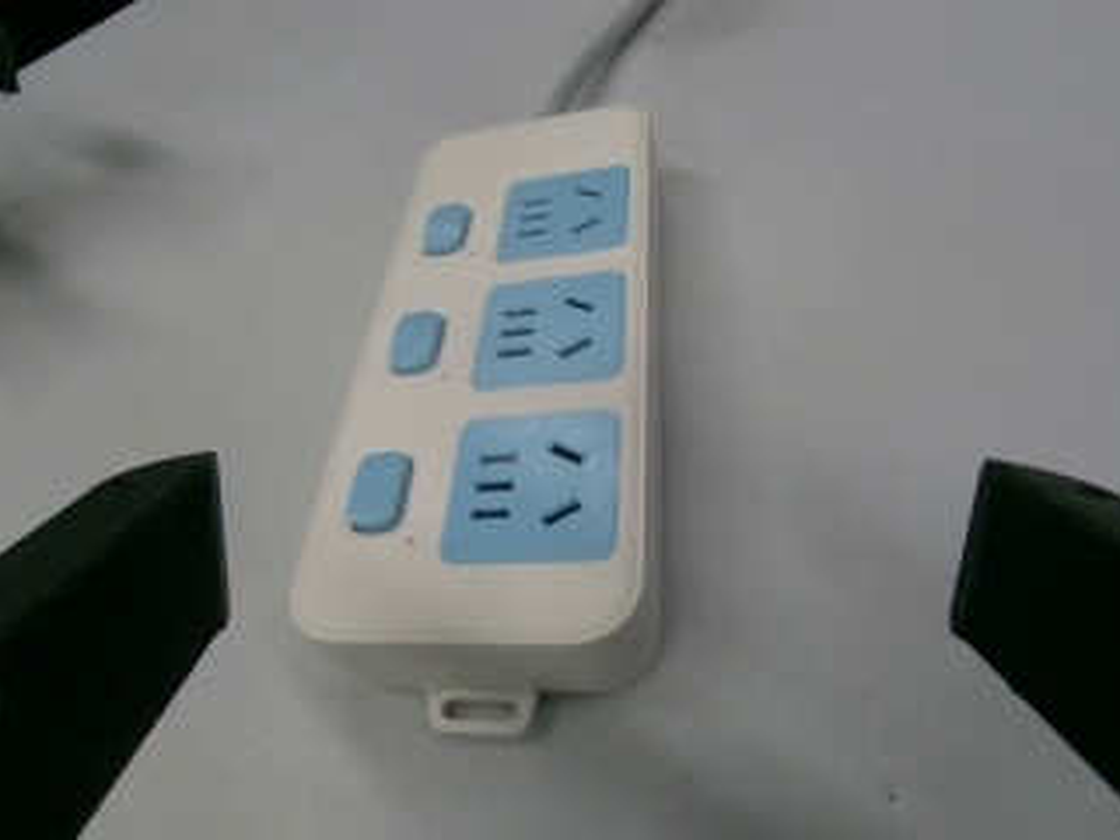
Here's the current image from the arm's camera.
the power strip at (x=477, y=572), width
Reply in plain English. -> Just about 7.2 centimeters.
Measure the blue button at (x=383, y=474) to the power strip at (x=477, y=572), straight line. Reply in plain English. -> Approximately 3.4 centimeters.
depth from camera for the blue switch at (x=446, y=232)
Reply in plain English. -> The camera is 20.8 centimeters from the blue switch at (x=446, y=232).
